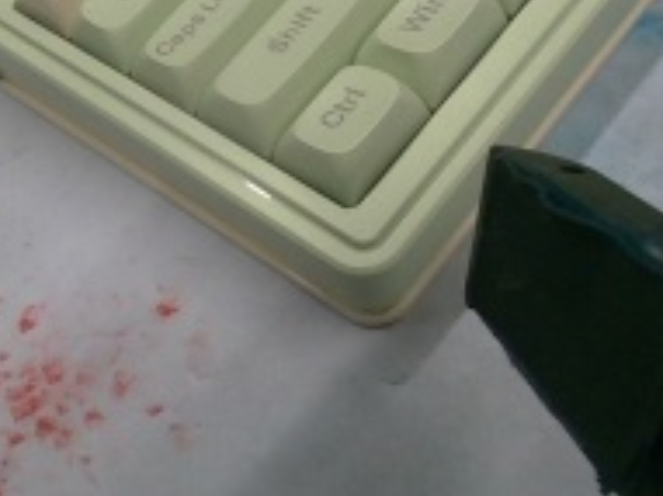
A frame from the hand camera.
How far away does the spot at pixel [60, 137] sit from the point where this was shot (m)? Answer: 0.178 m.
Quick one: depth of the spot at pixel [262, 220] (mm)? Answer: 134 mm.
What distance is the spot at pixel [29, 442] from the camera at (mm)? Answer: 142 mm.
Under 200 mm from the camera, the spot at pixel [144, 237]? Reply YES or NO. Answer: YES.
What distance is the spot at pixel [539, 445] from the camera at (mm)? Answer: 129 mm.
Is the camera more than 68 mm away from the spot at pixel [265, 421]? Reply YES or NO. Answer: YES.
